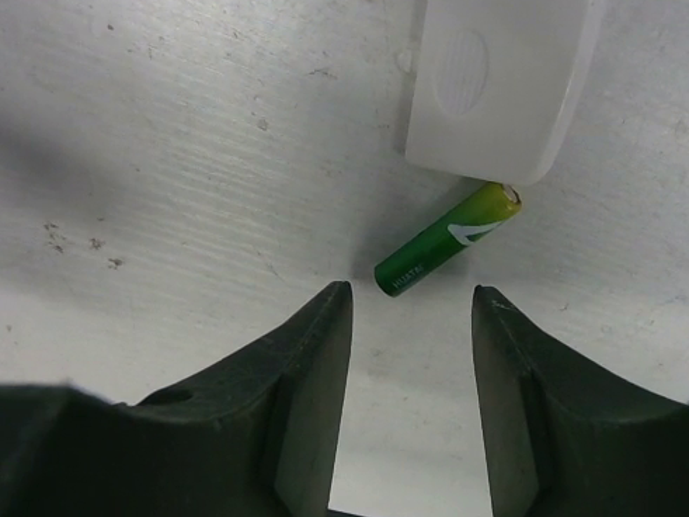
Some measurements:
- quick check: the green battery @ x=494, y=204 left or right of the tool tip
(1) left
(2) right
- 2
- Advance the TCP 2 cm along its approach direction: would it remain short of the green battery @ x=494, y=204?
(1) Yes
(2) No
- 2
